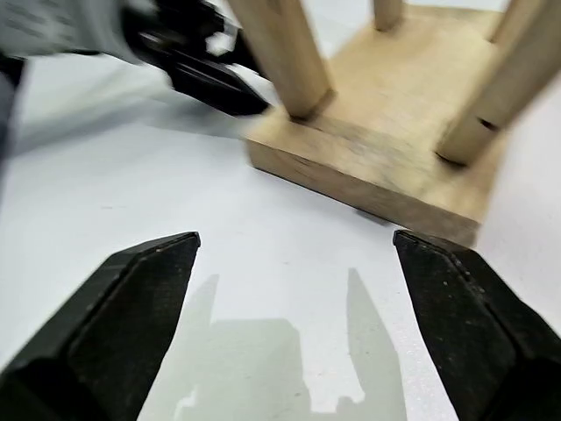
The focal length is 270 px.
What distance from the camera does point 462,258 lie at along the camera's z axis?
67mm

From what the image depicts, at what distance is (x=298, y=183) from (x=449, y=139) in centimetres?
8.7

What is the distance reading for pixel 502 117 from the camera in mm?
106

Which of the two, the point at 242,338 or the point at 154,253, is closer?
the point at 154,253

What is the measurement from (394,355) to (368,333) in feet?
0.043

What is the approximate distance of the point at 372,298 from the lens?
129 millimetres

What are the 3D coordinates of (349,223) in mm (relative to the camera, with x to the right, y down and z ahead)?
(35, 0, 154)

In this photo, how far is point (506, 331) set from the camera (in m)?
0.051

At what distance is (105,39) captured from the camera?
20.2cm

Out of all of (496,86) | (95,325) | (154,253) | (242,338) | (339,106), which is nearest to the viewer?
(95,325)

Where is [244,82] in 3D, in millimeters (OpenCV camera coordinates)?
(-32, -99, 187)

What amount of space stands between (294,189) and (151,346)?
0.126 meters

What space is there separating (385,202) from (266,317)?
86 mm

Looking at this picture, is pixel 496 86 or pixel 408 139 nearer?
pixel 496 86

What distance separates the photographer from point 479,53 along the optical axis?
0.624 feet

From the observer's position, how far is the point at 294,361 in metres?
0.120

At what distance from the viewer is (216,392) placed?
118 millimetres

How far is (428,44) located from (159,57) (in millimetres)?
200

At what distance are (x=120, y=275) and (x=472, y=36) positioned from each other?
10.95 inches

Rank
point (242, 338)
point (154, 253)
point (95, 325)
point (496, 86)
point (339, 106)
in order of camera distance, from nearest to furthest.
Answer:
1. point (95, 325)
2. point (154, 253)
3. point (496, 86)
4. point (242, 338)
5. point (339, 106)

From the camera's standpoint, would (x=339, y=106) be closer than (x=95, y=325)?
No

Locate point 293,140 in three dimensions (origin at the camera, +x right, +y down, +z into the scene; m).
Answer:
(0.002, -0.052, 0.167)

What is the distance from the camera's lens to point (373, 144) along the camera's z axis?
0.154 m
